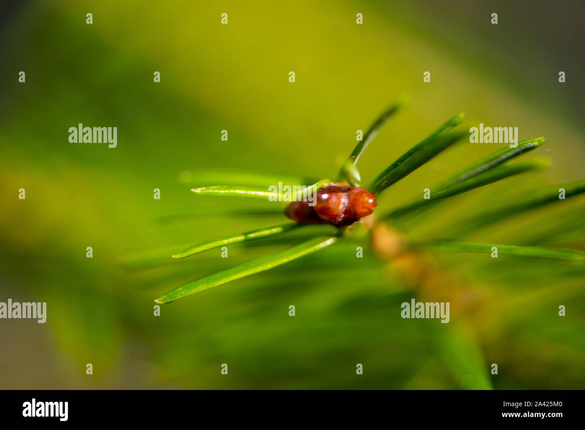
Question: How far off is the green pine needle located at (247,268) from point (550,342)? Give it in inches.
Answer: 1.7

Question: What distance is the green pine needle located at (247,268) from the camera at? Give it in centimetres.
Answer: 5.6

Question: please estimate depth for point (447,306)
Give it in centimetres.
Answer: 7.3

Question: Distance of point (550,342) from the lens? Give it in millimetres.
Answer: 72

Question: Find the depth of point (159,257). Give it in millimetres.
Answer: 66

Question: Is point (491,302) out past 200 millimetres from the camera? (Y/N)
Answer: N.

